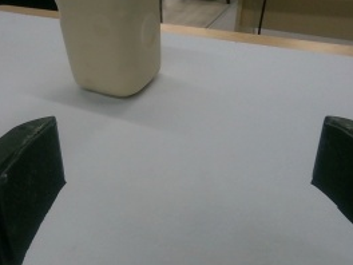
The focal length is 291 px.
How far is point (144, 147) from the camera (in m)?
0.246
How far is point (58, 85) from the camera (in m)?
0.335
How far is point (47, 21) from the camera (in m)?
0.522
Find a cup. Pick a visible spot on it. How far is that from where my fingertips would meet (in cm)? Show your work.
Where the fingertips would meet: at (190, 160), depth ~ 11.2 cm
Cup: at (109, 35), depth ~ 26.0 cm
Ahead = object depth - fingertip depth = 26.0 - 11.2 = 14.8 cm
Right of the fingertips ~ -6.1 cm
Down from the fingertips ~ -10.1 cm
Straight-line distance = sqrt(ahead**2 + right**2 + down**2) = sqrt(14.8**2 + (-6.1)**2 + (-10.1)**2) = 18.9 cm
